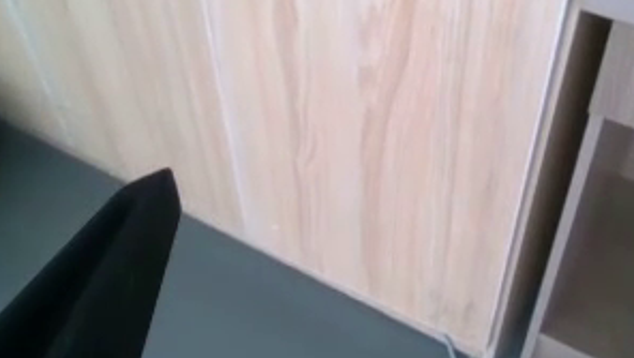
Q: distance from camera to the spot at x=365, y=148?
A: 90.1cm
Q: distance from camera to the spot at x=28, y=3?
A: 110.4cm
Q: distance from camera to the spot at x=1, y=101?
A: 137.0cm
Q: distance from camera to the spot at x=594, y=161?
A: 77.4cm
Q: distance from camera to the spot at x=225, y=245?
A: 131.6cm
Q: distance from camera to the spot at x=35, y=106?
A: 131.3cm
